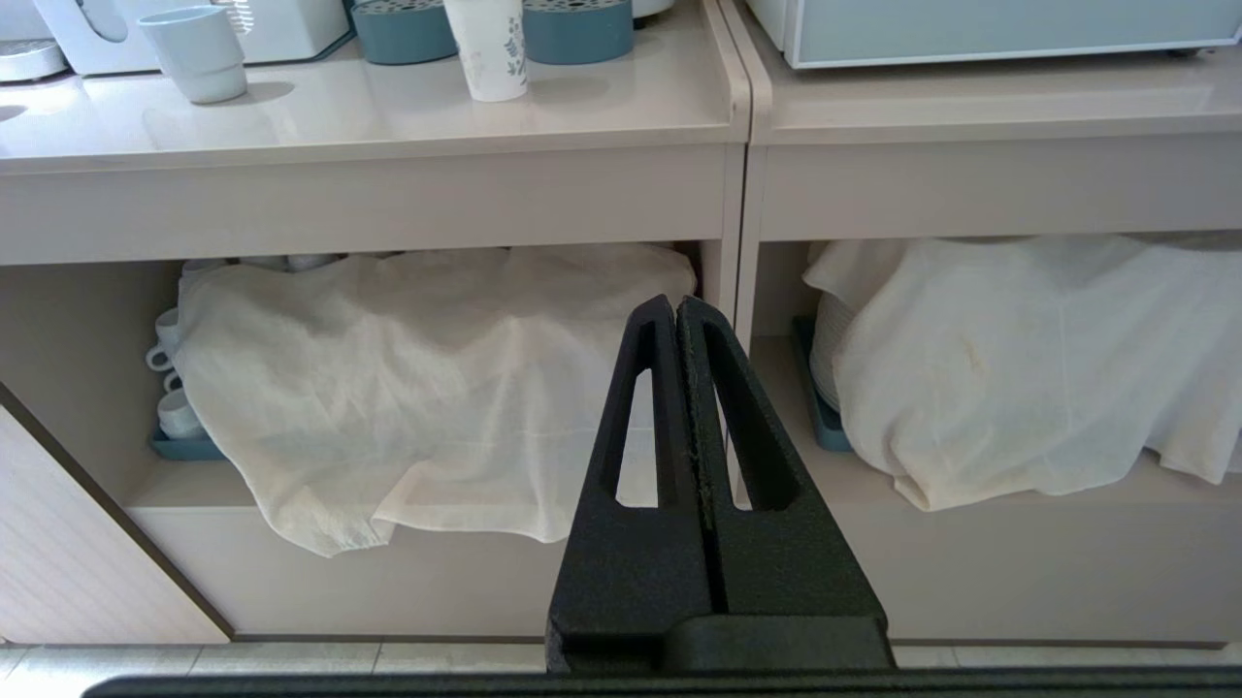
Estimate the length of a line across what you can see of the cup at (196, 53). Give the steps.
True size: about 7.2 cm
Endpoints: (161, 67), (237, 39)
Apparent size = sqrt((237 - 161)^2 + (67 - 39)^2) = 81 px
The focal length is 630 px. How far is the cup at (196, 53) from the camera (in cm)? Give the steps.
Depth = focal length * true size / apparent size = 630 * 7.2 / 81 = 56.0 cm
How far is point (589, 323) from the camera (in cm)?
78.5
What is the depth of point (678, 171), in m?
0.52
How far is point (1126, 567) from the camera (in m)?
0.87
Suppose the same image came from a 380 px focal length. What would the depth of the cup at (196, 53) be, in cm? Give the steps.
Depth = focal length * true size / apparent size = 380 * 7.2 / 81 = 33.8 cm
